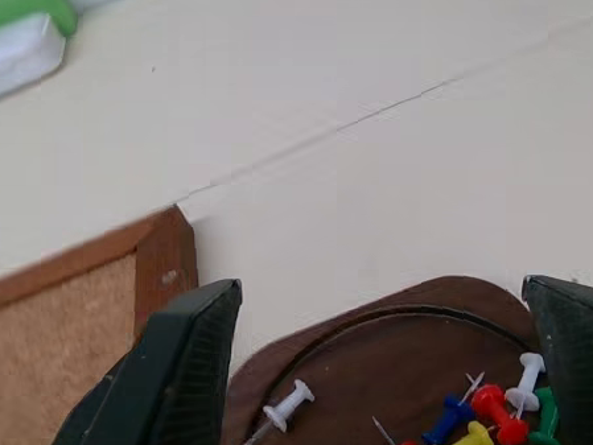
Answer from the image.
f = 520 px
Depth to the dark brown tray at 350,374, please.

Approximately 14.7 centimetres

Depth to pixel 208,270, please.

Approximately 20.5 centimetres

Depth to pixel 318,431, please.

Approximately 13.8 centimetres

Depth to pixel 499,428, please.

Approximately 11.8 centimetres

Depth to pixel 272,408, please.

Approximately 14.3 centimetres

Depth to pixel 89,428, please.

Approximately 6.1 centimetres

